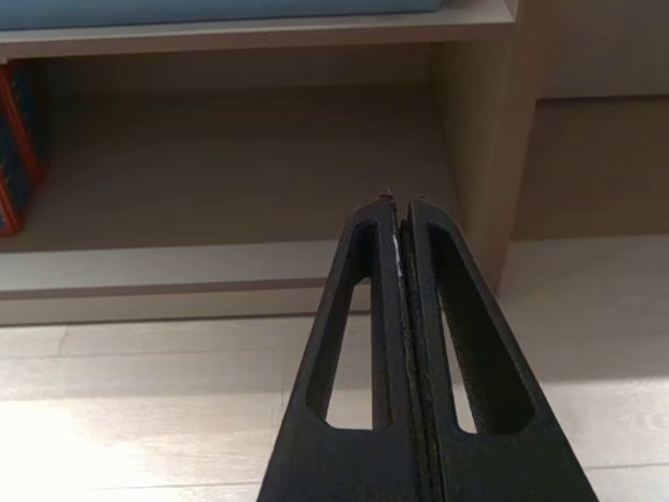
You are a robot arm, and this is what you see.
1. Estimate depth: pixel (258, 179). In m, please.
~1.088 meters
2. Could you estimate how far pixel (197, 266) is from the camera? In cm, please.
~95.6 centimeters
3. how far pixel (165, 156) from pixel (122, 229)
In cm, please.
~17.9 centimeters
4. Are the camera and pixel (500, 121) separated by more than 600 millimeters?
Yes
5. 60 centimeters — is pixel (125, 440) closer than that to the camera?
No
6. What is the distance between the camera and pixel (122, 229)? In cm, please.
~101.3 centimeters
